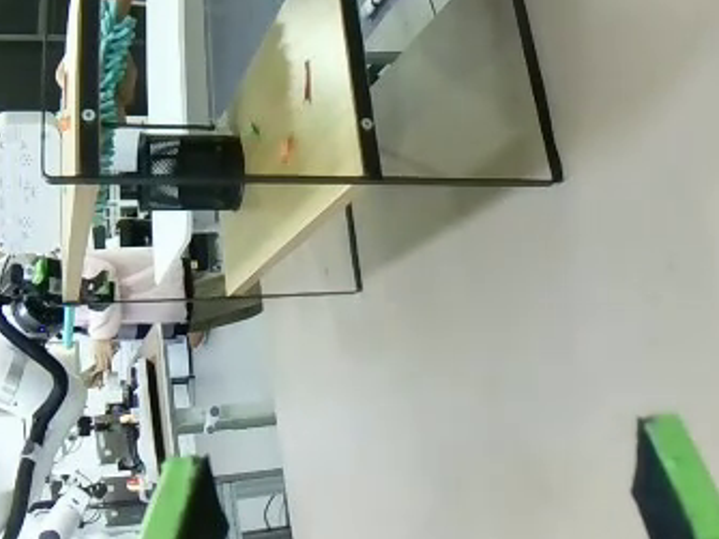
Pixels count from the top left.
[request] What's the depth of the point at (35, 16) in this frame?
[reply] 539.3 centimeters
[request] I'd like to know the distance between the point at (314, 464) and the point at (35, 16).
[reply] 541.6 centimeters
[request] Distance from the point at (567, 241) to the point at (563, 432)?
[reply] 14.7 centimeters
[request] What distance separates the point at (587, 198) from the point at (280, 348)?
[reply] 76.1 centimeters
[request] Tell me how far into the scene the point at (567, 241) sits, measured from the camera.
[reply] 55.7 centimeters
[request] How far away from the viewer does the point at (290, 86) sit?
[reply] 61.5 centimeters
